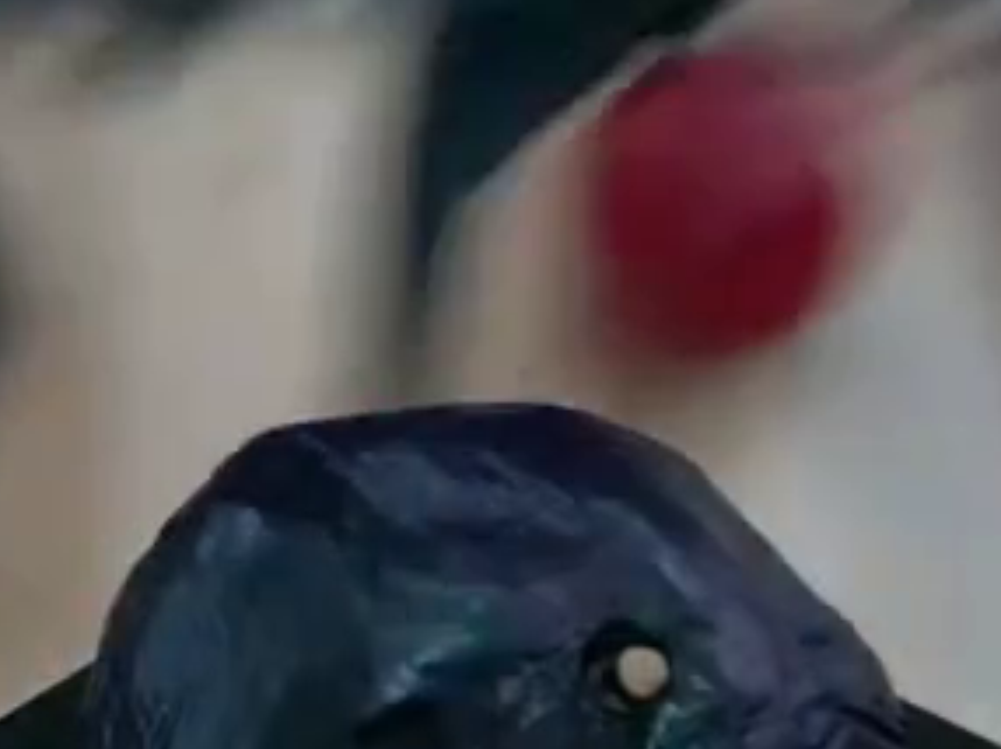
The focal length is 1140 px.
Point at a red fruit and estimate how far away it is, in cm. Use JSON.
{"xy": [719, 208], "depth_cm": 27.1}
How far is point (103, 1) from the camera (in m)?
0.423
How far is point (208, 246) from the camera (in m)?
0.360
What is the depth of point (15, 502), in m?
0.321
